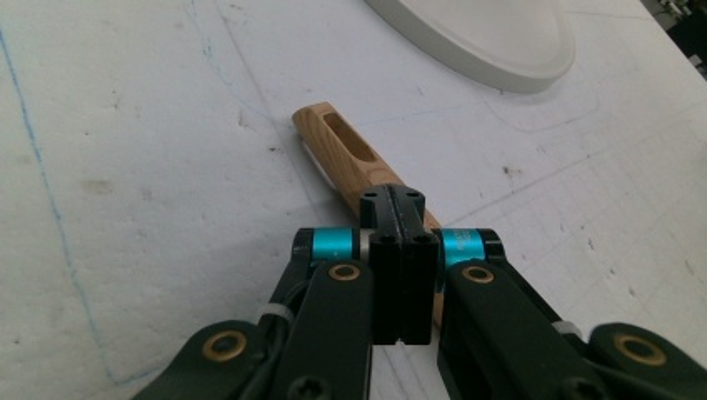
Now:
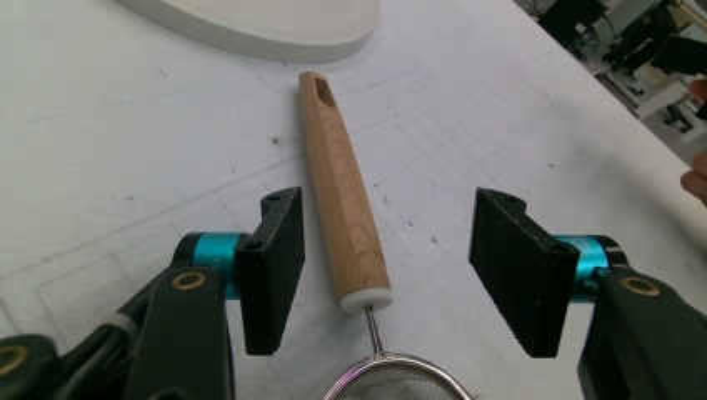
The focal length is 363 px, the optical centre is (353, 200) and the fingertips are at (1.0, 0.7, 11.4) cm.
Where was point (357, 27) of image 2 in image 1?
[559, 61]
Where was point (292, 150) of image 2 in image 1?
[519, 182]
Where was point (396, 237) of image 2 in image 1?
[603, 283]
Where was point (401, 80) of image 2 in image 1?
[588, 119]
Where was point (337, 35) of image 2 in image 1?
[545, 68]
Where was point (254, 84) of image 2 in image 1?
[483, 110]
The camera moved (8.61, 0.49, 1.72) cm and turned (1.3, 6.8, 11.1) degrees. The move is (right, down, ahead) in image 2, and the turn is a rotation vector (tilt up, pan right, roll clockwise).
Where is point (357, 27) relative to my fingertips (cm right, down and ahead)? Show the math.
Same point in image 1: (559, 61)
Lens distortion: small
Without the rotation = (559, 61) rotated by (-1.3, -6.8, -11.1) degrees = (477, 47)
Parallax in x = 477 - 357 = 120 px
Pixels from centre = 477 - 353 = 124 px
Depth = (focal length * move right - pixels from centre * move ahead) / parallax = (363 * 8.61 - 124 * 1.72) / 120 = (3125.43 - 213.28) / 120 = 2912.15 / 120 = 24.3 cm
Right of the camera = (x - centre x) * depth / focal length = (357 - 353) * 24.3 / 363 = 0.3 cm
Down from the camera = (y - centre y) * depth / focal length = (27 - 200) * 24.3 / 363 = -11.6 cm
Offset = (right, down, depth) - fingertips = (0.3, -11.6, 24.3) - (1.0, 0.7, 11.4) = (-0.7, -12.3, 12.9) cm
Between the fingers? no
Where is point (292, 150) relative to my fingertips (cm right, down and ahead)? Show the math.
Same point in image 1: (519, 182)
Lens distortion: small
Without the rotation = (519, 182) rotated by (-1.3, -6.8, -11.1) degrees = (464, 165)
Parallax in x = 464 - 292 = 172 px
Pixels from centre = 464 - 353 = 111 px
Depth = (focal length * move right - pixels from centre * move ahead) / parallax = (363 * 8.61 - 111 * 1.72) / 172 = (3125.43 - 190.92) / 172 = 2934.51 / 172 = 17.1 cm
Right of the camera = (x - centre x) * depth / focal length = (292 - 353) * 17.1 / 363 = -2.9 cm
Down from the camera = (y - centre y) * depth / focal length = (150 - 200) * 17.1 / 363 = -2.4 cm
Offset = (right, down, depth) - fingertips = (-2.9, -2.4, 17.1) - (1.0, 0.7, 11.4) = (-3.9, -3.1, 5.7) cm
Between the fingers? no
